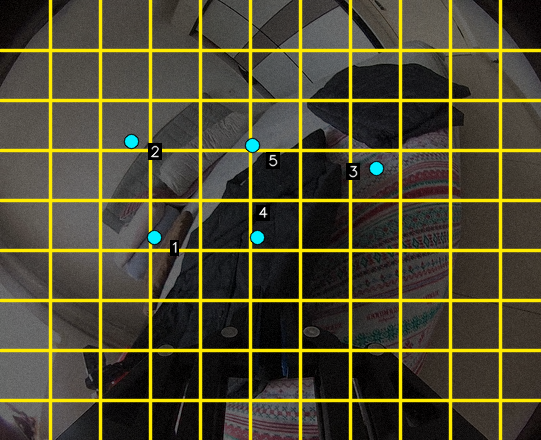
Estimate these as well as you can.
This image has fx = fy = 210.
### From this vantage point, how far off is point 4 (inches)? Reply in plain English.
17.3 inches or so.

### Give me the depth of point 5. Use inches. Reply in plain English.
42.6 inches from the camera.

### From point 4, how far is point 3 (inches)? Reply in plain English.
I get 10.8 inches.

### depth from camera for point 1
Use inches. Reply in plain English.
The camera is 54.4 inches from point 1.

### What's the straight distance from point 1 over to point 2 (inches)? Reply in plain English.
About 45.0 inches, straight-line.

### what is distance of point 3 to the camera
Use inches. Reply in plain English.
Approximately 12.5 inches.

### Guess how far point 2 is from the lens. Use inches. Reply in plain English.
That's 62.9 inches.

